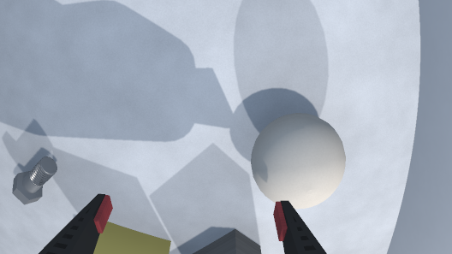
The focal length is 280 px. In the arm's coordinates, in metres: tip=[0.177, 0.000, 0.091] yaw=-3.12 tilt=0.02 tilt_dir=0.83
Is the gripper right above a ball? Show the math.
Ball: pixel (298, 160)
Going straight down, the gripper lands at: (200, 136)
Gap right in the picture ≈ 0.050 m
Gap up in the picture ≈ 0.016 m (measured in the arm's xy plane; from this camera angle, the point appears below the landing spot)
Picture right, in the arm's axes = (cos(yaw), sin(yaw)) = (cos(-3.12), sin(-3.12)) = (-1.000, -0.022)
Picture up, in the arm's axes = (-sin(yaw), cos(yaw)) = (0.022, -1.000)
Move = gap right * picture right + gap up * picture up = 0.050 * (-1.000, -0.022) + 0.016 * (0.022, -1.000) = (-0.050, -0.017) m
Target = tip + move = (0.177, 0.000) + (-0.050, -0.017) = (0.127, -0.017) m
Distance to move = sqrt((-0.050)^2 + (-0.017)^2) = 0.053 m
Lined up (within 0.02 m)? 0.053 >= 0.02, so no
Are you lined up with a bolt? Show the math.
Bolt: pixel (33, 180)
Going straight down, the gripper lands at: (200, 136)
Gap right in the picture ≈ -0.132 m
Gap up in the picture ≈ -0.036 m
Picture right, in the arm's axes = (cos(yaw), sin(yaw)) = (cos(-3.12), sin(-3.12)) = (-1.000, -0.022)
Picture up, in the arm's axes = (-sin(yaw), cos(yaw)) = (0.022, -1.000)
Move = gap right * picture right + gap up * picture up = -0.132 * (-1.000, -0.022) + (-0.036) * (0.022, -1.000) = (0.131, 0.039) m
Target = tip + move = (0.177, 0.000) + (0.131, 0.039) = (0.308, 0.039) m
Distance to move = sqrt(0.131^2 + 0.039^2) = 0.137 m
Lined up (within 0.02 m)? 0.137 >= 0.02, so no
